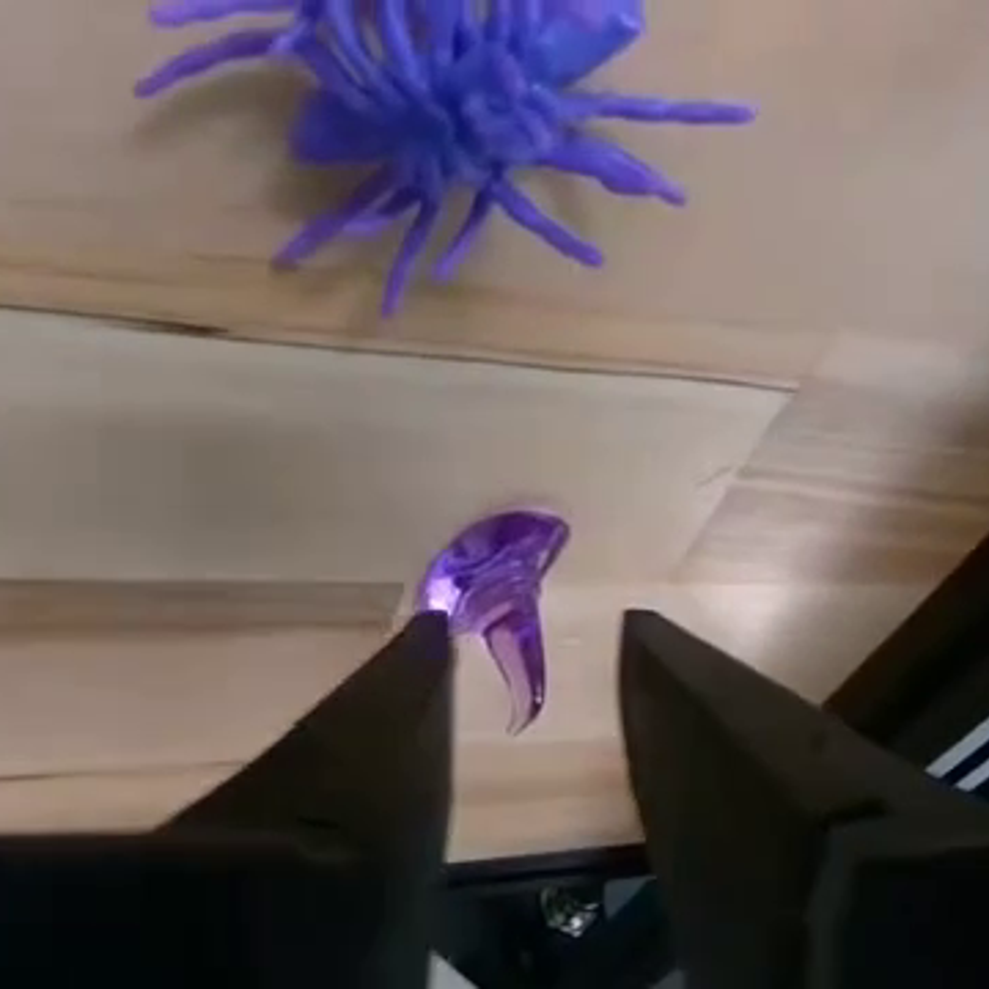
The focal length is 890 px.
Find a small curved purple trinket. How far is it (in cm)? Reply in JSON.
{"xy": [501, 589], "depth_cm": 10.2}
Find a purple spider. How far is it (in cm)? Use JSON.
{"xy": [443, 97], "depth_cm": 6.3}
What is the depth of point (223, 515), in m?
0.09
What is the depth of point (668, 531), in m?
0.11
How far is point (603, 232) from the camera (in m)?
0.07
